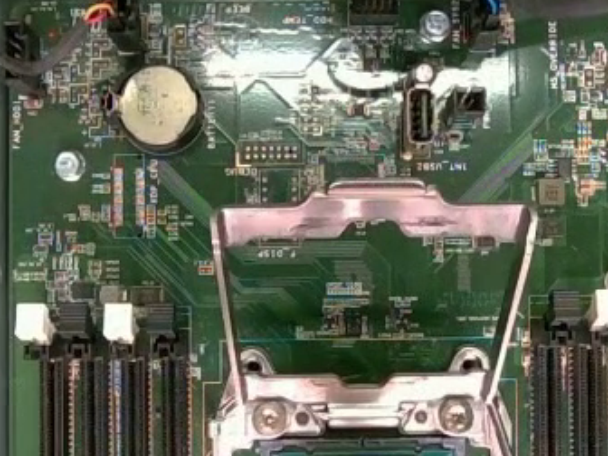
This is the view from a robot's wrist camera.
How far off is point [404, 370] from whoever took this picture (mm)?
180 mm
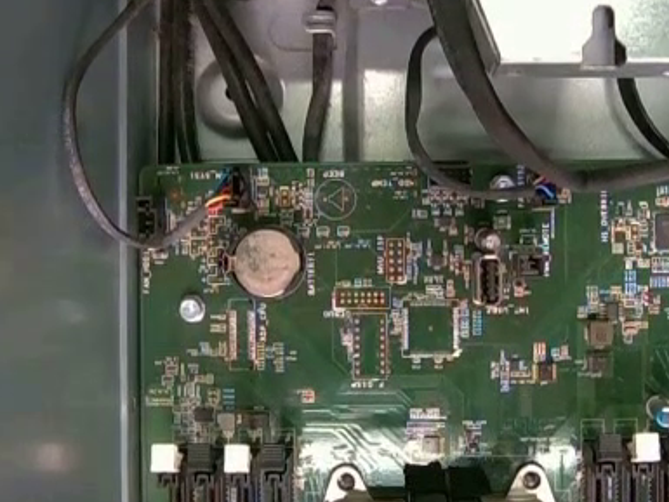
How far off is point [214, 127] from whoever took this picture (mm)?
229 mm
